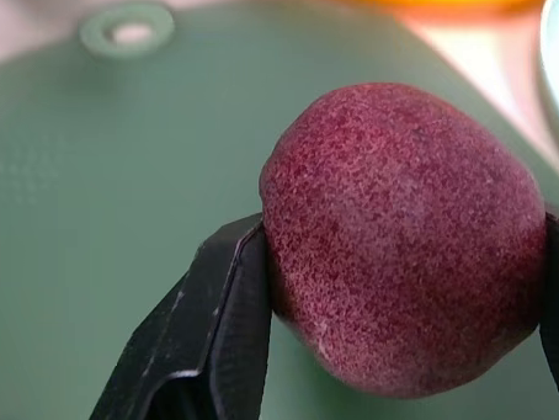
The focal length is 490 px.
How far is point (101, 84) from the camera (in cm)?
18.2
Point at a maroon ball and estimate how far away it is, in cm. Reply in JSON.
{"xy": [404, 219], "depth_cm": 7.6}
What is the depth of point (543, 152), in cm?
18.0
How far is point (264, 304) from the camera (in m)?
0.084
